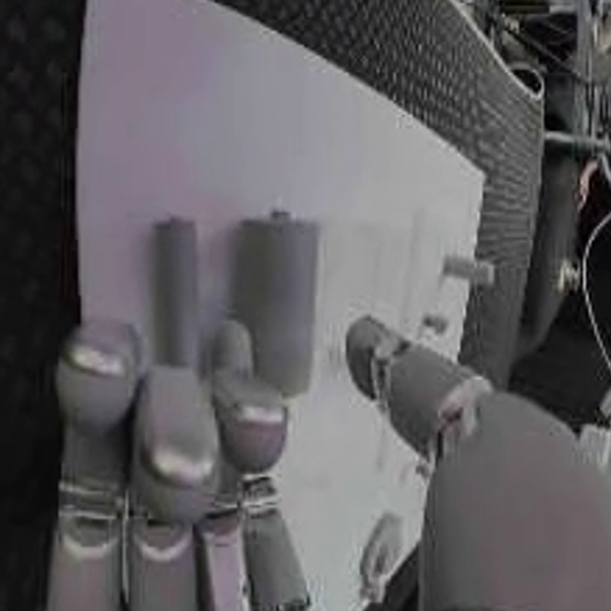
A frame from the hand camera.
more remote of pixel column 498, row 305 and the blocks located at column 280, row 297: Pixel column 498, row 305.
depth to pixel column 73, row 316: 4.7 inches.
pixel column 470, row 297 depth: 16.3 inches.
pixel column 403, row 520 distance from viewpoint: 14.9 inches.
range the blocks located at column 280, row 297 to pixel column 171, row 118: 2.7 inches.
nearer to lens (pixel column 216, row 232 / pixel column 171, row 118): Pixel column 171, row 118.
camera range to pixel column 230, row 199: 6.2 inches.
